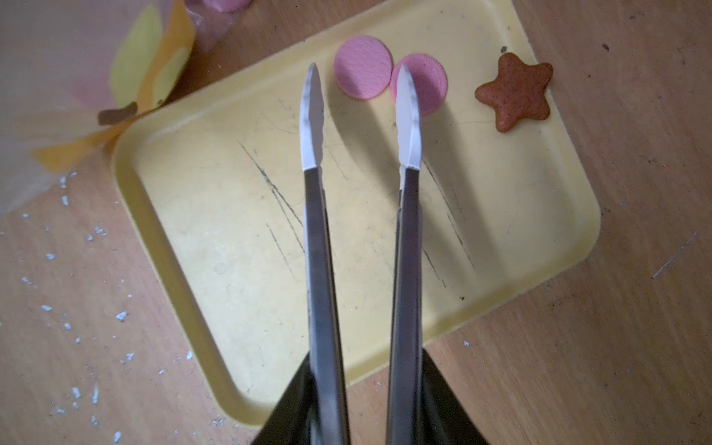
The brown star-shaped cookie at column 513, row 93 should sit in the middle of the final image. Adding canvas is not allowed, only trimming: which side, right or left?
left
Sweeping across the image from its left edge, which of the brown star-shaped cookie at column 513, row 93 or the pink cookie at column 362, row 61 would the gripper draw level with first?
the pink cookie
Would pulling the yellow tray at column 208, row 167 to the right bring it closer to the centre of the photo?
yes
